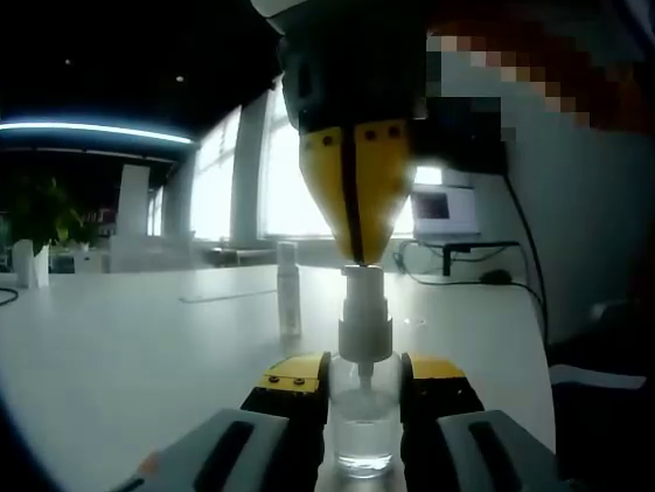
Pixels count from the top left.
Which is at a greater distance from the camera, the surface at (440, 206) or the surface at (489, 231)?
A: the surface at (440, 206)
B: the surface at (489, 231)
B

Compute the depth of the surface at (180, 378) in camera coordinates.
A: 0.110 meters
B: 0.189 meters
C: 0.323 meters
D: 0.065 meters
B

Camera distance of the surface at (202, 229)?
A: 5.848 meters
B: 3.580 meters
B

